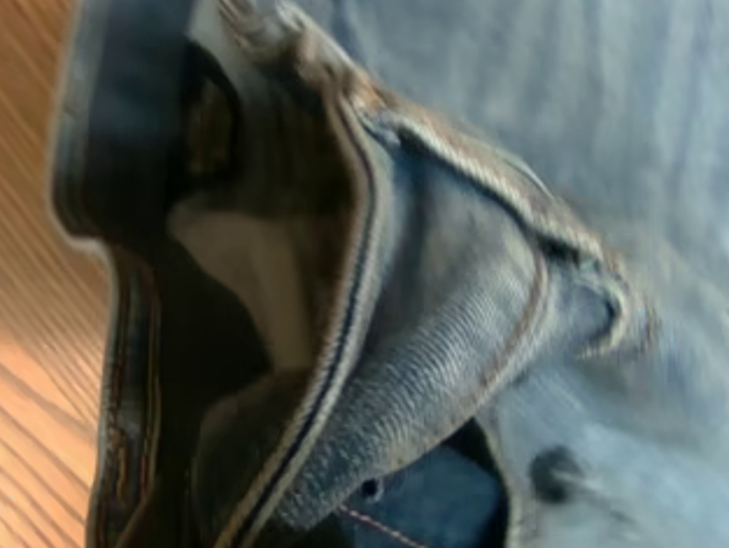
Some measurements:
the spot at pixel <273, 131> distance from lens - 26 cm
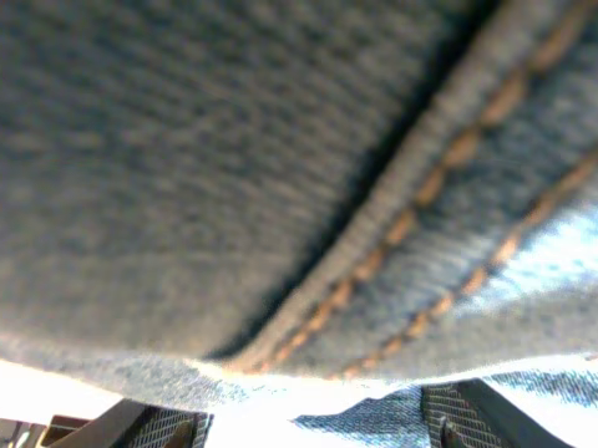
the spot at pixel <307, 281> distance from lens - 6 cm
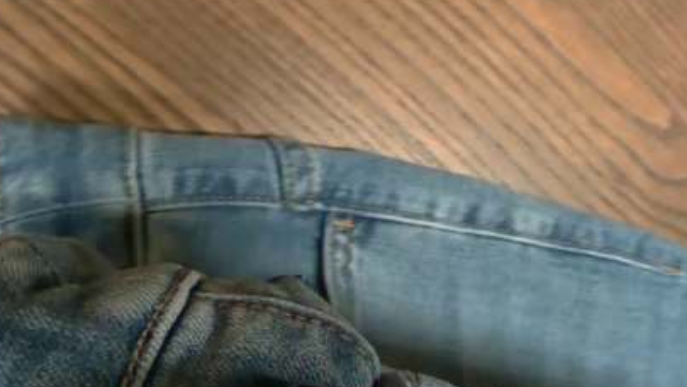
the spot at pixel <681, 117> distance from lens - 23 cm
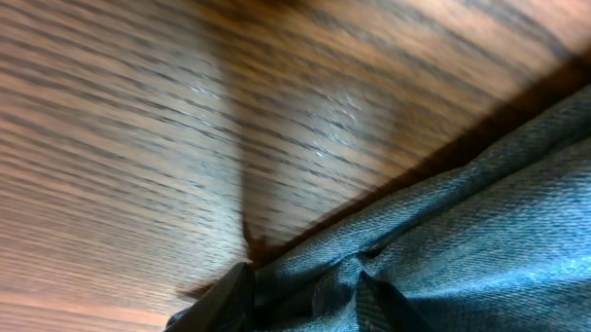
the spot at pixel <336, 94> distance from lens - 6 cm
